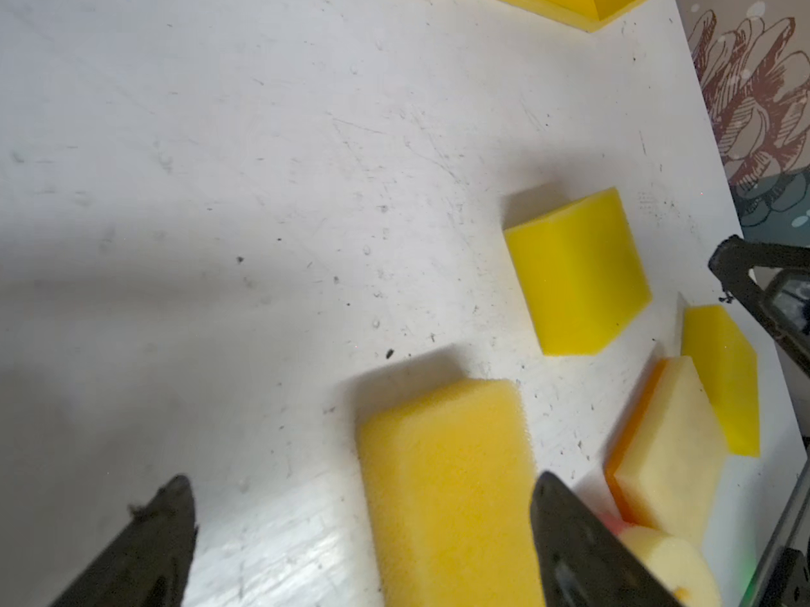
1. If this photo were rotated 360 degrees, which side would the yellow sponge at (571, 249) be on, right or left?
right
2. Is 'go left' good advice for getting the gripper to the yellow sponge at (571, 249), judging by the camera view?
no
